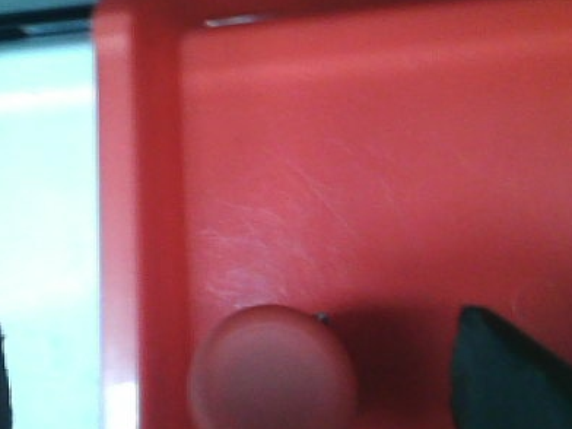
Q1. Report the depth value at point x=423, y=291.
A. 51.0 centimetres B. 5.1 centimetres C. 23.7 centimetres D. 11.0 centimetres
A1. C

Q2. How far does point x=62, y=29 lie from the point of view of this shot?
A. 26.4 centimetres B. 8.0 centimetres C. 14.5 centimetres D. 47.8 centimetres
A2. A

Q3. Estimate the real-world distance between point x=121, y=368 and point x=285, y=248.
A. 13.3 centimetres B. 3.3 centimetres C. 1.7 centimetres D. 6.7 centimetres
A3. D

